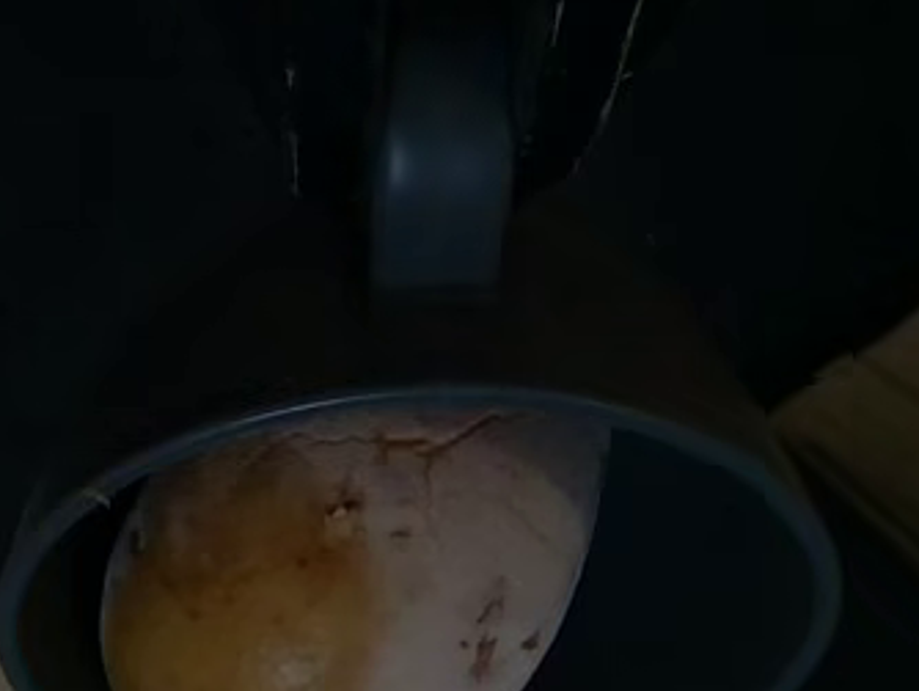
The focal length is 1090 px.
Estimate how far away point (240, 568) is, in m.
0.104
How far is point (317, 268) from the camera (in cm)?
9.3
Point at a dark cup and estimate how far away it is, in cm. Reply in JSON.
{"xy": [719, 648], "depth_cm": 12.9}
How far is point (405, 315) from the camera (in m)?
0.084
